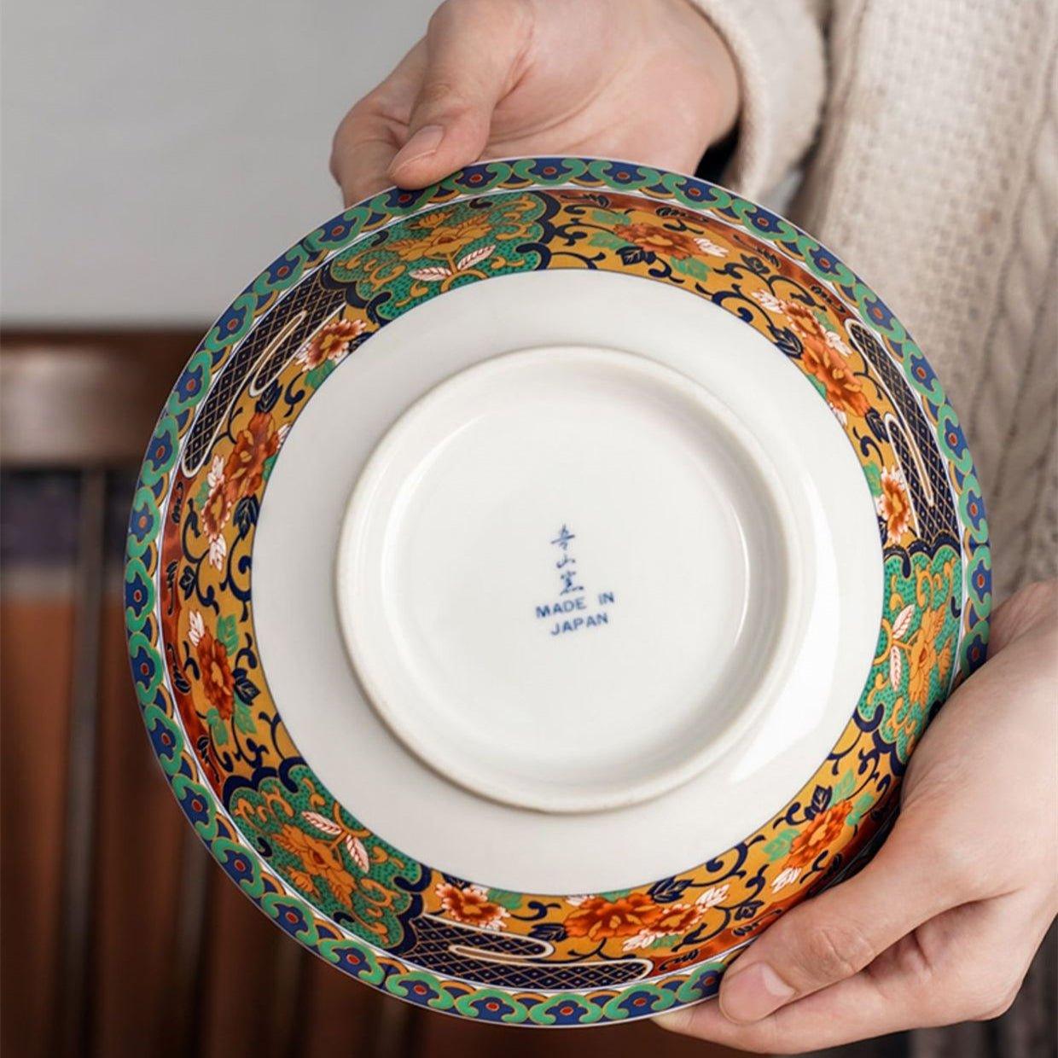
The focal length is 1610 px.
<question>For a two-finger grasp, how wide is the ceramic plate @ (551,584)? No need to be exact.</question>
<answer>~21 cm</answer>
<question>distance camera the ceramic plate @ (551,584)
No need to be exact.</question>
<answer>~38 cm</answer>
